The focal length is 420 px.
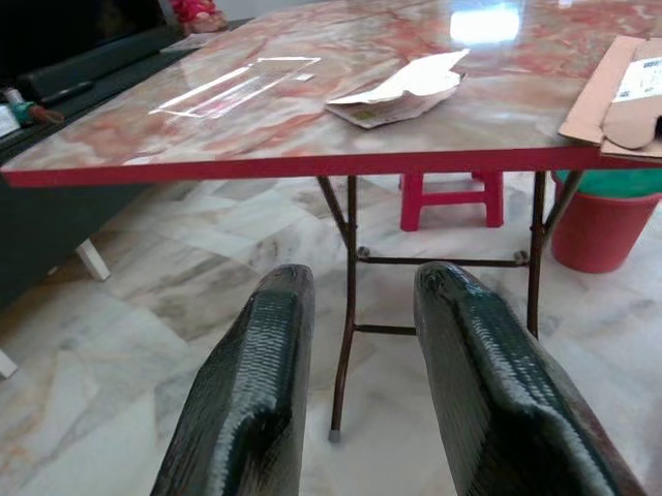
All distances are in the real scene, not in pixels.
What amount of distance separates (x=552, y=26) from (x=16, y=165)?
649 millimetres

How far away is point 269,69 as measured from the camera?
0.56 m

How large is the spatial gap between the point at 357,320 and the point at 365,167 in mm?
845

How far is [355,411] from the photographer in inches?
36.67

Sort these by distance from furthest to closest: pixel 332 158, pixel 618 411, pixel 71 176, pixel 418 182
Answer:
pixel 418 182
pixel 618 411
pixel 71 176
pixel 332 158

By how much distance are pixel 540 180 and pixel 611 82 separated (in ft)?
1.56

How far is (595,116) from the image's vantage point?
306mm

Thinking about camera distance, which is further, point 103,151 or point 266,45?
point 266,45

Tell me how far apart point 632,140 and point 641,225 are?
0.96 meters

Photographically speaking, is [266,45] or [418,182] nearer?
[266,45]

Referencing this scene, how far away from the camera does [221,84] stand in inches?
21.33

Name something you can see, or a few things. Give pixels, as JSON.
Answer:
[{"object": "red bucket", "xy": [611, 222]}]

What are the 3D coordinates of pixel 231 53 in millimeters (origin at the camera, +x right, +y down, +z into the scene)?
(-173, -326, 697)

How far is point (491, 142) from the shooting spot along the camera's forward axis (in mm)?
309

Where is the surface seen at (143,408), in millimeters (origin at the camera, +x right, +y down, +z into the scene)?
(-463, 389, 1011)

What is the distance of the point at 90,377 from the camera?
1.11m

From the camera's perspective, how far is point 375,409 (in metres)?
0.93

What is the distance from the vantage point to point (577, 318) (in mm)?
1047
